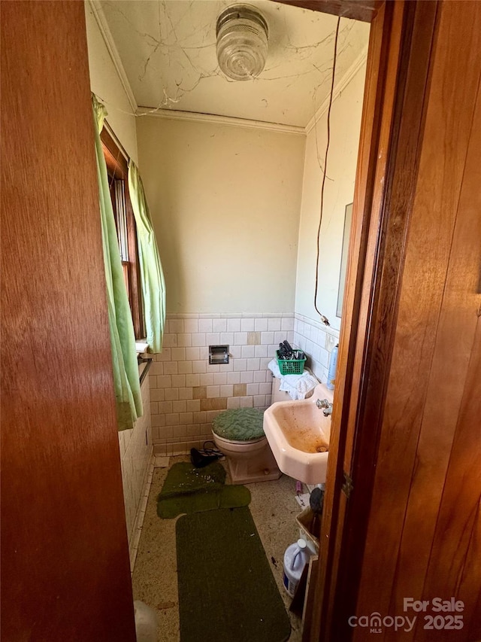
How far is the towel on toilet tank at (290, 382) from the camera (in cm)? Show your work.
Edges: (267, 365), (318, 383)
Actual size ~ 36.1 cm
Apparent size = sqrt((318 - 267)**2 + (383 - 365)**2) = 54 px
Focal length ~ 240 px
Depth = focal length * actual size / apparent size = 240 * 36.1 / 54 = 160.4 cm
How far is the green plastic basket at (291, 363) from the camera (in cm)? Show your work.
Edges: (276, 359), (306, 359)
Actual size ~ 21.5 cm
Apparent size = 306 - 276 = 30 px
Depth = focal length * actual size / apparent size = 240 * 21.5 / 30 = 172.0 cm
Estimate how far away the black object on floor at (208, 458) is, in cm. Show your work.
Edges: (190, 453), (222, 457)
Actual size ~ 26.7 cm
Apparent size = sqrt((222 - 190)**2 + (457 - 453)**2) = 32 px
Depth = focal length * actual size / apparent size = 240 * 26.7 / 32 = 200.2 cm
